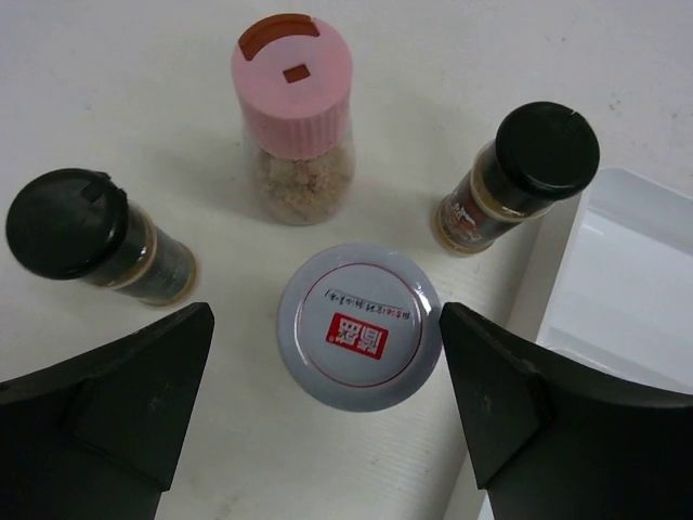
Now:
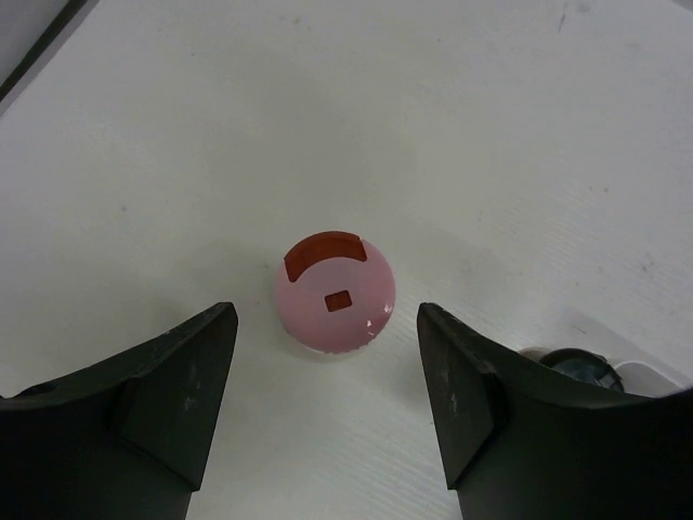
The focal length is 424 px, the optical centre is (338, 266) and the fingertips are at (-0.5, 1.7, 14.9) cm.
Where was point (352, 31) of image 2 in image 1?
out of view
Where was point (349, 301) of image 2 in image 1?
[307, 73]
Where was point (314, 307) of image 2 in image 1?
[274, 83]
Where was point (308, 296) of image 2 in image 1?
[266, 73]
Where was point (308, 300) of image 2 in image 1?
[266, 77]
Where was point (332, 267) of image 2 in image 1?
[287, 44]
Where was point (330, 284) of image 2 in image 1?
[287, 60]
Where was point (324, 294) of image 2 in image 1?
[282, 69]
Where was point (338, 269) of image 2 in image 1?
[292, 46]
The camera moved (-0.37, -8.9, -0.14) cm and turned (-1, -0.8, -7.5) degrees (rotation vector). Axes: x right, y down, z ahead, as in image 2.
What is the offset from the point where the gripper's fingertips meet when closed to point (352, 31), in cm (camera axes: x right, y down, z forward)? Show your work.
In image 1: out of view, so can't triangulate
Depth: about 30.1 cm
Right of the camera = (x - centre x) * depth / focal length = (352 - 338) * 30.1 / 424 = 1.0 cm
Down from the camera = (y - centre y) * depth / focal length = (31 - 266) * 30.1 / 424 = -16.7 cm
Offset = (right, down, depth) - fingertips = (1.0, -16.7, 30.1) - (-0.5, 1.7, 14.9) = (1.5, -18.4, 15.2) cm
Between the fingers? no
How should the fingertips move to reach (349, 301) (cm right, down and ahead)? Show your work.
In image 1: (307, 73)
Lens distortion: small
Corrected for the turn = (307, 73) rotated by (1, 0.8, 7.5) degrees = (339, 62)
Disparity in y = 62 - 301 = -239 px
Pixels from centre = 62 - 266 = -204 px
Depth = (focal length * move down - pixels from centre * move ahead) / disparity = (424 * (-8.9) - (-204) * (-0.14)) / (-239) = (-3773.6 - 28.56) / (-239) = -3802.16 / (-239) = 15.9 cm
Right of the camera = (x - centre x) * depth / focal length = (349 - 338) * 15.9 / 424 = 0.4 cm
Down from the camera = (y - centre y) * depth / focal length = (301 - 266) * 15.9 / 424 = 1.3 cm
Offset = (right, down, depth) - fingertips = (0.4, 1.3, 15.9) - (-0.5, 1.7, 14.9) = (0.9, -0.4, 1.0) cm
Between the fingers? maybe
